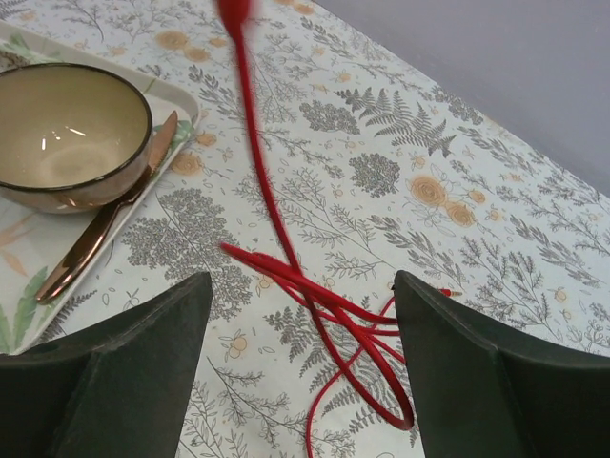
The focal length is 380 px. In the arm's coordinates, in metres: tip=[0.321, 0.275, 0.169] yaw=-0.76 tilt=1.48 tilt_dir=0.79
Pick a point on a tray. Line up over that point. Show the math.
Tray: at (34, 239)
Spot straight below the gripper: (267, 377)
Error right in the picture ≈ -0.189 m
Error up in the picture ≈ 0.091 m
Picture right, in the arm's axes = (cos(yaw), sin(yaw)) = (cos(-0.76), sin(-0.76)) = (0.725, -0.689)
Picture up, in the arm's axes = (-sin(yaw), cos(yaw)) = (0.689, 0.725)
Move = error right * picture right + error up * picture up = -0.189 * (0.725, -0.689) + 0.091 * (0.689, 0.725) = (-0.074, 0.196) m
Goal = tip + move = (0.321, 0.275) + (-0.074, 0.196) = (0.247, 0.471) m
Length of the move = sqrt((-0.074)^2 + 0.196^2) = 0.210 m
Lined up before moving (within 0.02 m)? 0.210 >= 0.02, so no
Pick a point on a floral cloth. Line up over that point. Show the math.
Floral cloth: at (395, 176)
Spot straight below the gripper: (267, 377)
Error right in the picture ≈ 0.123 m
Error up in the picture ≈ 0.210 m
Picture right, in the arm's axes = (cos(yaw), sin(yaw)) = (cos(-0.76), sin(-0.76)) = (0.725, -0.689)
Picture up, in the arm's axes = (-sin(yaw), cos(yaw)) = (0.689, 0.725)
Move = error right * picture right + error up * picture up = 0.123 * (0.725, -0.689) + 0.210 * (0.689, 0.725) = (0.234, 0.068) m
Goal = tip + move = (0.321, 0.275) + (0.234, 0.068) = (0.555, 0.343) m
Length of the move = sqrt(0.234^2 + 0.068^2) = 0.244 m
Lined up before moving (within 0.02 m)? 0.244 >= 0.02, so no
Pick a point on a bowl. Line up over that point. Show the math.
Bowl: at (77, 123)
Spot straight below the gripper: (267, 377)
Error right in the picture ≈ -0.180 m
Error up in the picture ≈ 0.191 m
Picture right, in the arm's axes = (cos(yaw), sin(yaw)) = (cos(-0.76), sin(-0.76)) = (0.725, -0.689)
Picture up, in the arm's axes = (-sin(yaw), cos(yaw)) = (0.689, 0.725)
Move = error right * picture right + error up * picture up = -0.180 * (0.725, -0.689) + 0.191 * (0.689, 0.725) = (0.001, 0.262) m
Goal = tip + move = (0.321, 0.275) + (0.001, 0.262) = (0.322, 0.537) m
Length of the move = sqrt(0.001^2 + 0.262^2) = 0.262 m
Lined up before moving (within 0.02 m)? 0.262 >= 0.02, so no
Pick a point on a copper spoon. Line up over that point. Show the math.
Copper spoon: at (88, 245)
Spot straight below the gripper: (267, 377)
Error right in the picture ≈ -0.148 m
Error up in the picture ≈ 0.089 m
Picture right, in the arm's axes = (cos(yaw), sin(yaw)) = (cos(-0.76), sin(-0.76)) = (0.725, -0.689)
Picture up, in the arm's axes = (-sin(yaw), cos(yaw)) = (0.689, 0.725)
Move = error right * picture right + error up * picture up = -0.148 * (0.725, -0.689) + 0.089 * (0.689, 0.725) = (-0.046, 0.166) m
Goal = tip + move = (0.321, 0.275) + (-0.046, 0.166) = (0.275, 0.441) m
Length of the move = sqrt((-0.046)^2 + 0.166^2) = 0.172 m
Lined up before moving (within 0.02 m)? 0.172 >= 0.02, so no
